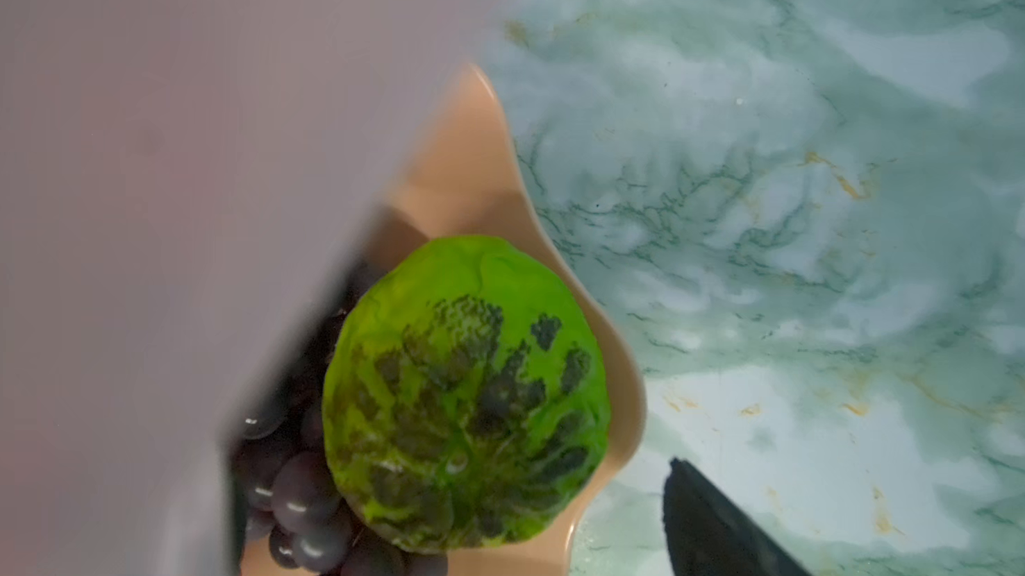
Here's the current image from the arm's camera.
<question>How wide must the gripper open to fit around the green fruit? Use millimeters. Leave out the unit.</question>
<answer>67</answer>
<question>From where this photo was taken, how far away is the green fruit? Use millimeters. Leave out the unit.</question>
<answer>97</answer>
